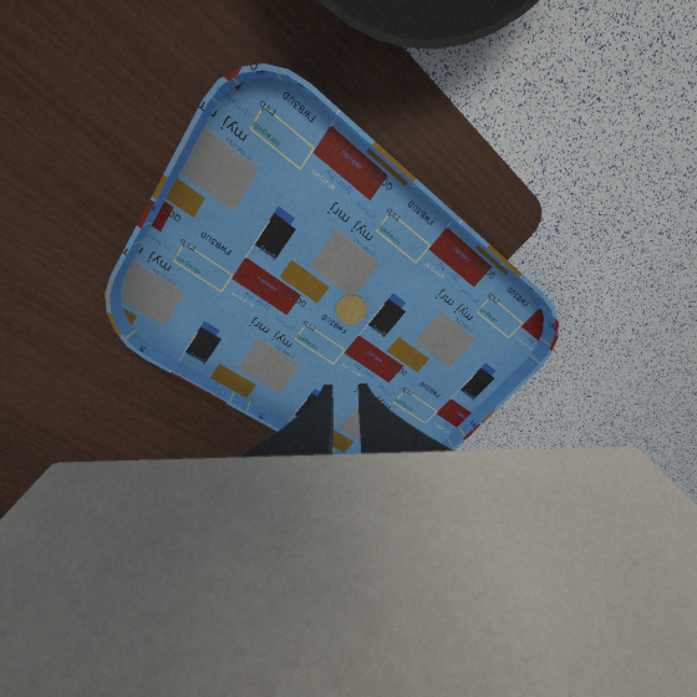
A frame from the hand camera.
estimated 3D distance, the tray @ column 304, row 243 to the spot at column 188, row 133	7.9 cm
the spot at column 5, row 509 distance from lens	29.8 cm
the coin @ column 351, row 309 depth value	24.2 cm
